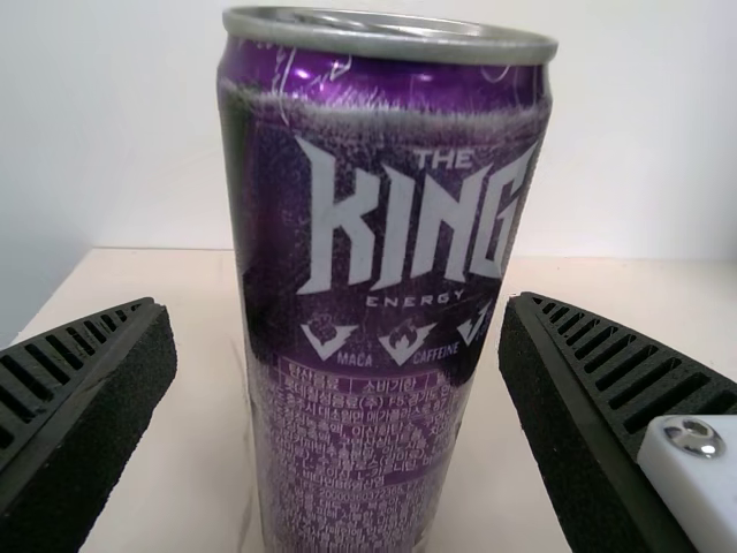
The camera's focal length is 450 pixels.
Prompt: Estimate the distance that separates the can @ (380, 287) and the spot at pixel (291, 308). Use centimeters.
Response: 1.7 centimeters

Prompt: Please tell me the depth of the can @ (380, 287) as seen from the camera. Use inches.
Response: 2.9 inches

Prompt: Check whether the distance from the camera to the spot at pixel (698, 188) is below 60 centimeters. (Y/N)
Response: Y

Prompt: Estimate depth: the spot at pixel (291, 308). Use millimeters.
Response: 79 millimeters

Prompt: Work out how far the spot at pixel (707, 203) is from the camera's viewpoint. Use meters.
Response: 0.326 meters

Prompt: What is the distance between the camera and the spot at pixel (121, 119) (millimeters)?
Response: 257 millimeters

